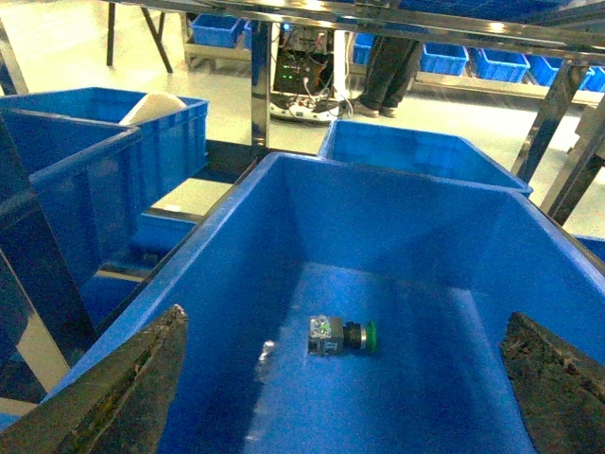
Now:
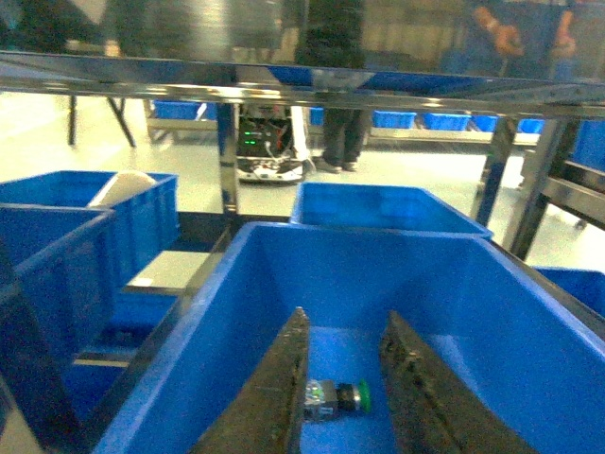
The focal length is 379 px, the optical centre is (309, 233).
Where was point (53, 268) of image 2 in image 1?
[75, 177]
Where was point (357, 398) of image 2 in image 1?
[364, 338]
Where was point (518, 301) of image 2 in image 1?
[548, 260]
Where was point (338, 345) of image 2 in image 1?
[352, 286]
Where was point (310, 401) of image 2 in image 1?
[316, 334]
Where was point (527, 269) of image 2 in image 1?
[563, 233]
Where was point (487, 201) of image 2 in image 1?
[531, 161]
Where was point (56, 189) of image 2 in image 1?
[88, 106]
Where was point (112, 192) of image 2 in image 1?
[141, 112]
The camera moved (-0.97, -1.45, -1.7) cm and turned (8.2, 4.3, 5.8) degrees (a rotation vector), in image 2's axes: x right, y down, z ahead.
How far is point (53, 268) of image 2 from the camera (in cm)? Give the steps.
Same point in image 1: (75, 177)
Lens distortion: small
Without the rotation = (75, 177) rotated by (-8.2, -4.3, -5.8) degrees = (34, 257)
Shift in x = 34 − 53 = -19 px
Pixels from centre = 34 − 309 = -275 px
Depth = (focal length × move right − pixels from centre × move ahead) ÷ shift = (379 × (-0.97) − (-275) × (-1.7)) ÷ (-19) = (-367.63 − 467.5) ÷ (-19) = -835.13 ÷ (-19) = 44.0 cm
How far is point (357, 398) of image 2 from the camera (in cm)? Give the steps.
Same point in image 1: (364, 338)
Lens distortion: small
Without the rotation = (364, 338) rotated by (-8.2, -4.3, -5.8) degrees = (351, 393)
Shift in x = 351 − 357 = -6 px, too small to triangulate
Depth by eye ≈ 43.6 cm
